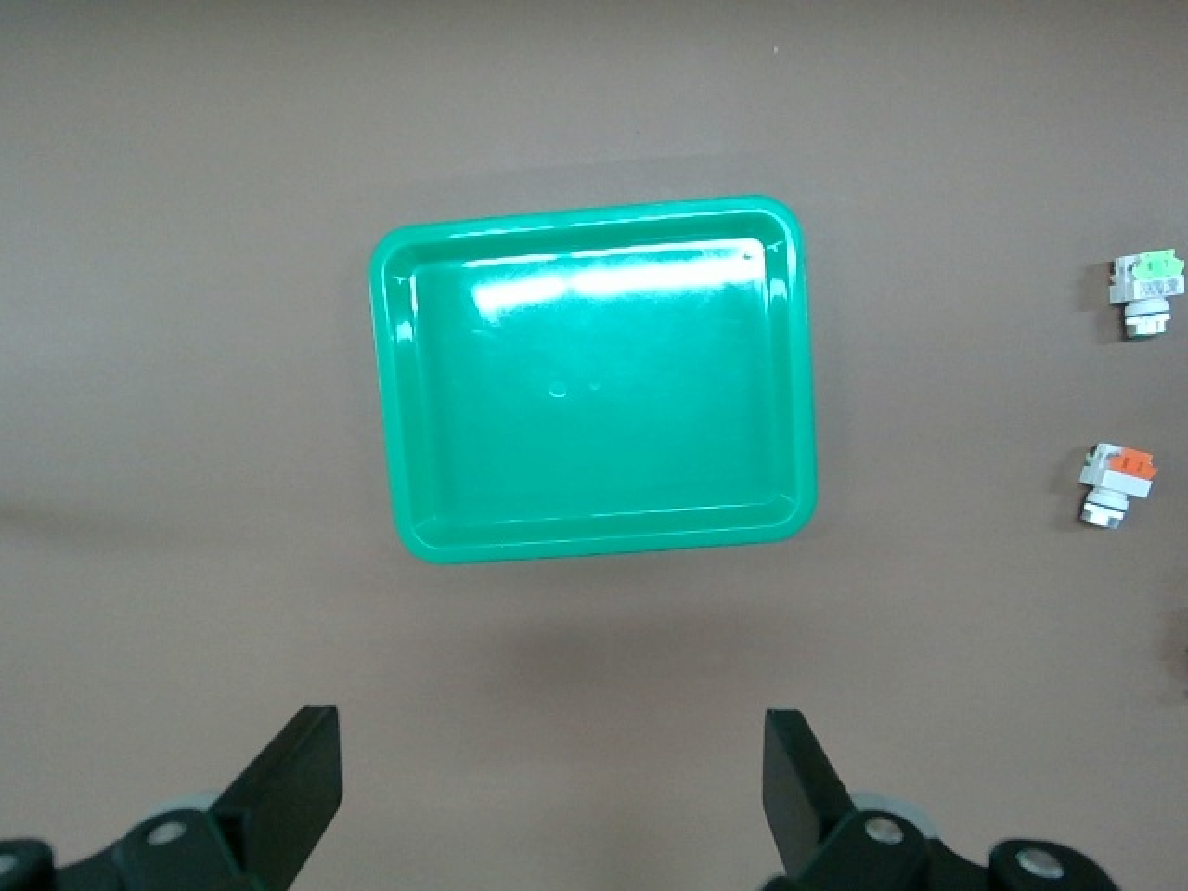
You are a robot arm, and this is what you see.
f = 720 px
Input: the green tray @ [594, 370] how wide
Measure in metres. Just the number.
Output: 0.33
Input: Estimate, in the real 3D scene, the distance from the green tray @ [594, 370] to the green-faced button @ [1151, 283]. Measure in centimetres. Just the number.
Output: 43
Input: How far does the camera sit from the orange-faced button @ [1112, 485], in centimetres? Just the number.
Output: 55
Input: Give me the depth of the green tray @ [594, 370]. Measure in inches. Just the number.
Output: 23
